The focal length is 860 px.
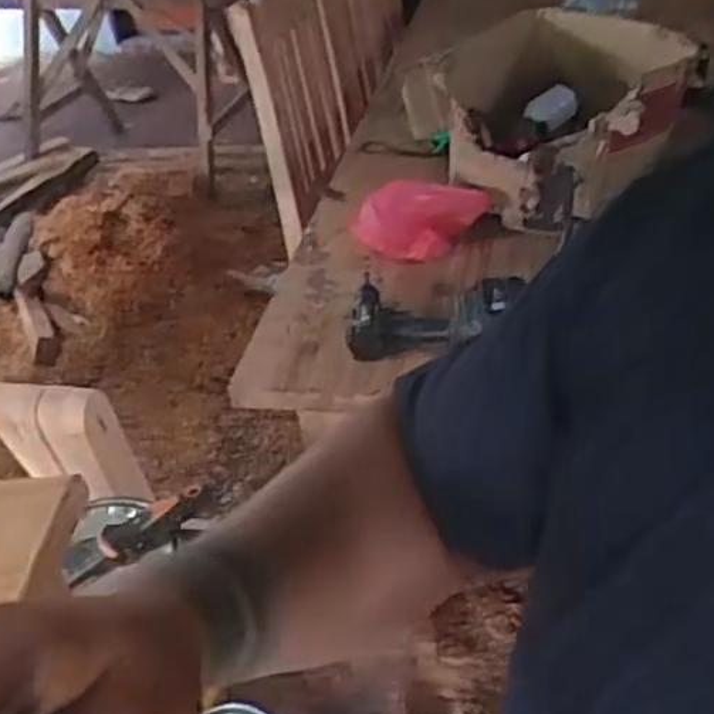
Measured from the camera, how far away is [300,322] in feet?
4.549

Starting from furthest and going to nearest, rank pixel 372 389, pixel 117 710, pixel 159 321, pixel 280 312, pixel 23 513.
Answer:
pixel 159 321 → pixel 280 312 → pixel 372 389 → pixel 23 513 → pixel 117 710

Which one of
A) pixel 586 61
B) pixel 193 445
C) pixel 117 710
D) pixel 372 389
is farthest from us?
pixel 193 445

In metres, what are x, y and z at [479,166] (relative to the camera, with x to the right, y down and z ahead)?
(0.216, -0.337, 1.517)

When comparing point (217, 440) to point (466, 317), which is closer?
point (466, 317)

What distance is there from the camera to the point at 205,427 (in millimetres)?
2334

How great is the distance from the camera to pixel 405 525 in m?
0.435

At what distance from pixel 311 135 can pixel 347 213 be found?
0.620m

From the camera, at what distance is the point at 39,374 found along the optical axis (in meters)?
2.394

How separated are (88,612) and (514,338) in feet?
3.412

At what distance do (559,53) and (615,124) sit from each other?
14.62 inches

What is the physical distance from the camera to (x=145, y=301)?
268.4cm

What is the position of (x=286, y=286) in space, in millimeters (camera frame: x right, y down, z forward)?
(-121, -121, 1460)

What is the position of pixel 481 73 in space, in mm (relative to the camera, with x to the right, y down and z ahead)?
(239, -543, 1638)

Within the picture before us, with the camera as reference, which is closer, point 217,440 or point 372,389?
point 372,389

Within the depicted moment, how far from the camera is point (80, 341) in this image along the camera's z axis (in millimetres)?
2488

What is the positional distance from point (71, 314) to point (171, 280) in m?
0.356

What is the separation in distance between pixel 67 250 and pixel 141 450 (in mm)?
885

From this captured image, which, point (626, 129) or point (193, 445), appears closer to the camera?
point (626, 129)

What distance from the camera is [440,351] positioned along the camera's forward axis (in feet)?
4.165

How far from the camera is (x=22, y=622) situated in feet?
0.809

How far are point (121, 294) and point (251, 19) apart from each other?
107.5cm

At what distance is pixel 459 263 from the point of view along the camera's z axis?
4.931 ft
